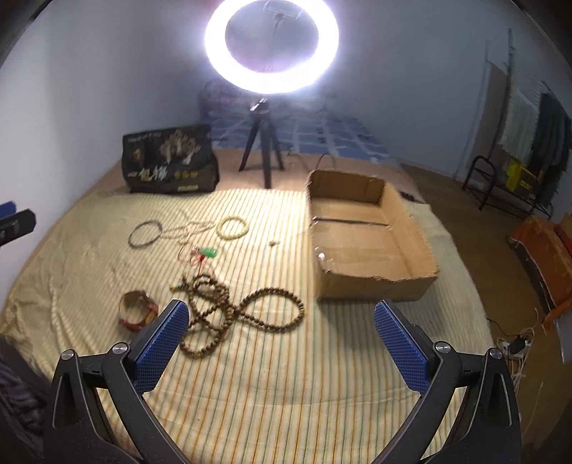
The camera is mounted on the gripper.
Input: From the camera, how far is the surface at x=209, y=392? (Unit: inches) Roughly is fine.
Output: 7 inches
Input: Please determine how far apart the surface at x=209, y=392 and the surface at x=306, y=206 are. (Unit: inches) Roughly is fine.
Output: 14 inches
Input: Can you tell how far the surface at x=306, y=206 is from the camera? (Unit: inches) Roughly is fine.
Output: 17 inches
